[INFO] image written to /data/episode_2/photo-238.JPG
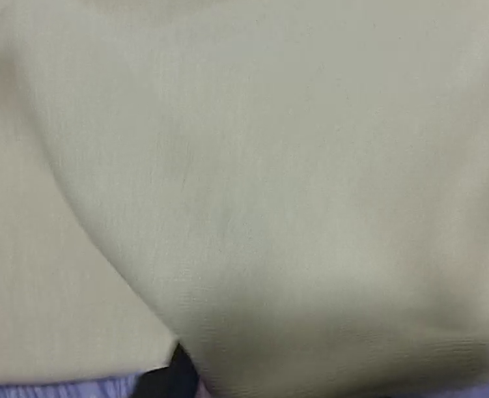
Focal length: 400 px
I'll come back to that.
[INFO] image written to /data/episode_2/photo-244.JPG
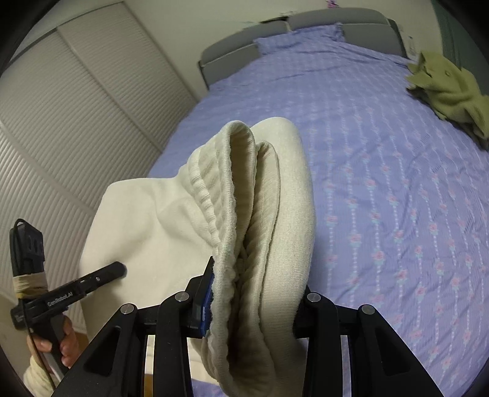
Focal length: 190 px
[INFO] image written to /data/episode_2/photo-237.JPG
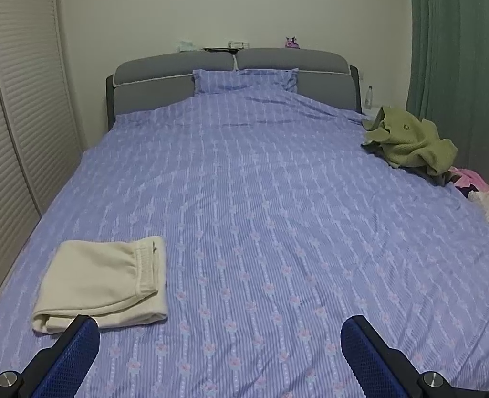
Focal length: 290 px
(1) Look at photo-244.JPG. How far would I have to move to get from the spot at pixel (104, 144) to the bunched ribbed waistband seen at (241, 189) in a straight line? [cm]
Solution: 162.6
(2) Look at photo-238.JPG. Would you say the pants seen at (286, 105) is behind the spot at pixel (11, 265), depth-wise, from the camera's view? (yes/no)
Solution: no
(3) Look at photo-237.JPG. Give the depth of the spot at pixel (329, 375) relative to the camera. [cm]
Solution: 46.7
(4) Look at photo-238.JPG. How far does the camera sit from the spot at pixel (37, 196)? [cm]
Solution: 15.5
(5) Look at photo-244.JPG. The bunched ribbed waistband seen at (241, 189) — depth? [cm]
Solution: 10.8
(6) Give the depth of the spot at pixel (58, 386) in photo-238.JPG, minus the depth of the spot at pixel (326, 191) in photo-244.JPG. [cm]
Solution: -28.9
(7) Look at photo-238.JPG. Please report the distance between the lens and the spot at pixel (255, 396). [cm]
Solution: 9.4
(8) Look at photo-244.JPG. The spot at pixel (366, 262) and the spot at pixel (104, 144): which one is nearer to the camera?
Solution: spot at pixel (366, 262)
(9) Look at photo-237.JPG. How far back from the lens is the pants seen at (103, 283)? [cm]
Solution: 58.2
